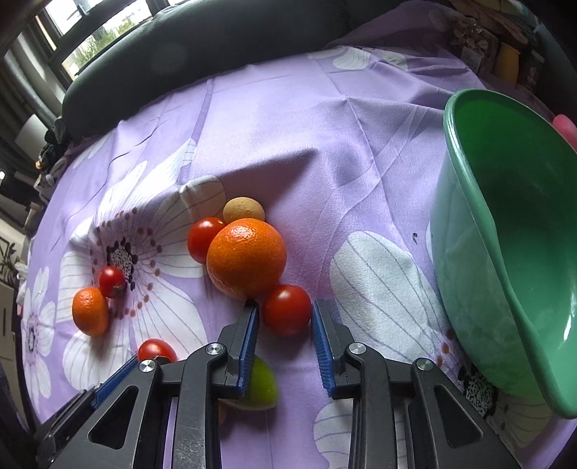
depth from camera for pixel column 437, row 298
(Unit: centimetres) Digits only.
10.0
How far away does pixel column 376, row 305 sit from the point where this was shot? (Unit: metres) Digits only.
0.092
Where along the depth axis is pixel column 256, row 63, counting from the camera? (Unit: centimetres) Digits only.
32.3
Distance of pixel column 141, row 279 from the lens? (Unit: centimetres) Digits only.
15.8
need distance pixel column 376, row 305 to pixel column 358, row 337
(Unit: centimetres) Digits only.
1.7
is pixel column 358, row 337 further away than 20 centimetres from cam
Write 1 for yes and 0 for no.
0
